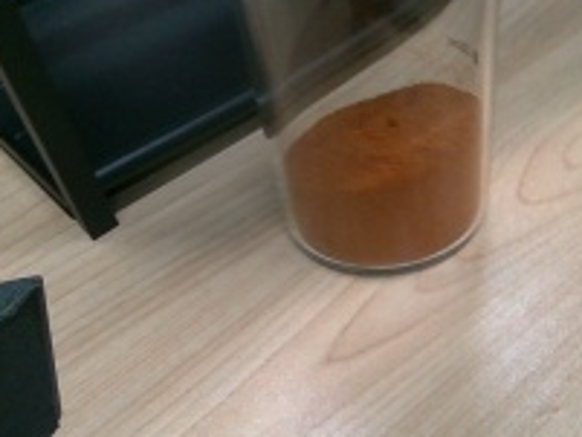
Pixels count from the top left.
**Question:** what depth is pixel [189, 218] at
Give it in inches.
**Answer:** 6.9 in

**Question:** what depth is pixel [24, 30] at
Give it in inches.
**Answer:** 5.5 in

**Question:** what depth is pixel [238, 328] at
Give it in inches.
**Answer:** 5.6 in

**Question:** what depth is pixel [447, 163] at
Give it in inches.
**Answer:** 5.2 in

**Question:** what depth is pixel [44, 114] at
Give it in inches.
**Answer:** 6.0 in

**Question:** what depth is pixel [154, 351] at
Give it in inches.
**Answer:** 5.5 in

